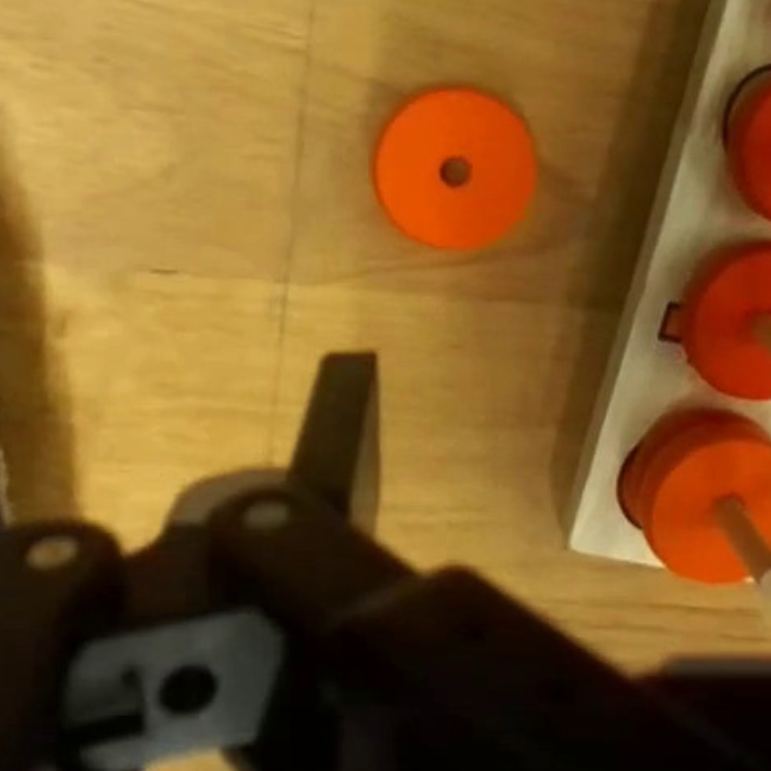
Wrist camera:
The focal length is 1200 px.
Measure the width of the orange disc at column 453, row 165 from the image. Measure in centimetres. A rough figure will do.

4 cm.

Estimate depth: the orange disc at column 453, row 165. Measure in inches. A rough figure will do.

11 in.

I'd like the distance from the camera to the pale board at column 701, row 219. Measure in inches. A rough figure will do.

11 in.

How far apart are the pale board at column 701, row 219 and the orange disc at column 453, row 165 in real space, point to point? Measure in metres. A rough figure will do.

0.06 m.

